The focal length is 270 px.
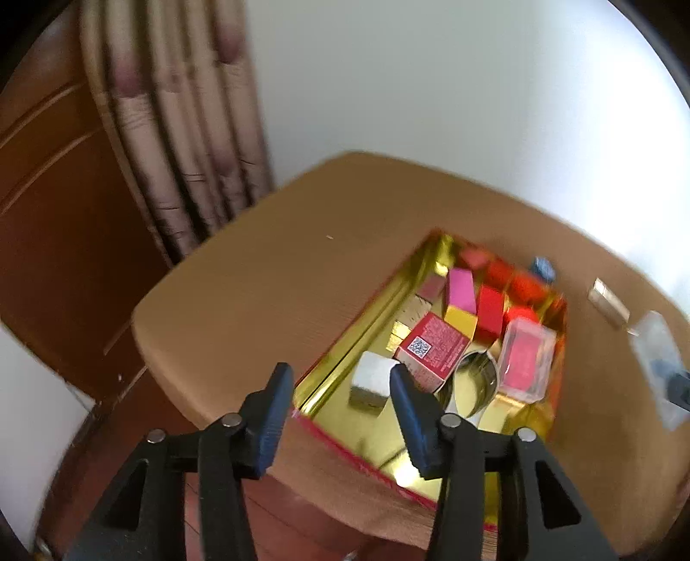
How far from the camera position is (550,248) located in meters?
0.317

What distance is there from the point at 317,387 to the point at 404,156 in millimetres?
550

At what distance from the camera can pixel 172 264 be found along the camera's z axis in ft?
2.179

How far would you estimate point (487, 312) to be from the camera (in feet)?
0.769

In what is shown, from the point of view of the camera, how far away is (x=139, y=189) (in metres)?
0.470

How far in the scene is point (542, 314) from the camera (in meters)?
0.227

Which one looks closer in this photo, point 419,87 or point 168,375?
point 168,375

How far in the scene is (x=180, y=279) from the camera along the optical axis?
0.991 feet

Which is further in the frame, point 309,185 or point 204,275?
point 309,185

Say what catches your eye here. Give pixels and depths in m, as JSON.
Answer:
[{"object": "red box", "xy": [431, 352], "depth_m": 0.186}, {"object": "gold tin", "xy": [341, 414], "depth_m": 0.200}, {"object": "white cube", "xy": [371, 384], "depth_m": 0.181}, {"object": "desk", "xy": [268, 294], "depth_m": 0.281}]

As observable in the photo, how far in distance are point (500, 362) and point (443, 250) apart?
5.38 inches

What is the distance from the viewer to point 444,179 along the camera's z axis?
44.8 cm

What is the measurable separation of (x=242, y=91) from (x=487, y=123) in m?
0.628

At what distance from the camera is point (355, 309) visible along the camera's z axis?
26.3 cm

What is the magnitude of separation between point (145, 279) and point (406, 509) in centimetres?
82.8

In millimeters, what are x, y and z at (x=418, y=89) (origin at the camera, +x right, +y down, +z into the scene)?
(163, -442, 420)

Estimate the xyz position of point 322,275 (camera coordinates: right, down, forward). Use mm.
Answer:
(-23, -23, 296)

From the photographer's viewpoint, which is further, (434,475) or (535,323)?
(535,323)
